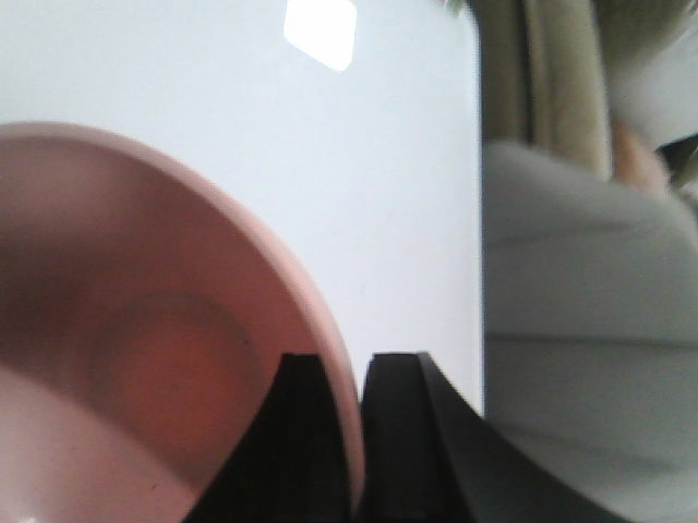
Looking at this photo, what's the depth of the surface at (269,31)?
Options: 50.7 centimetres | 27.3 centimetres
50.7 centimetres
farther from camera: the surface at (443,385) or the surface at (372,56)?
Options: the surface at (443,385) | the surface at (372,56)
the surface at (372,56)
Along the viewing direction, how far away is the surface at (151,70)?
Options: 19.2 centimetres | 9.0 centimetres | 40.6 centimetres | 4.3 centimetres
40.6 centimetres
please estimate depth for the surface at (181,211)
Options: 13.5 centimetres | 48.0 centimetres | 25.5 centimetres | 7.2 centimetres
13.5 centimetres
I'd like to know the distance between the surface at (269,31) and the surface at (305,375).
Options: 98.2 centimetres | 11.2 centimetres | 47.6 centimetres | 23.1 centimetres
47.6 centimetres
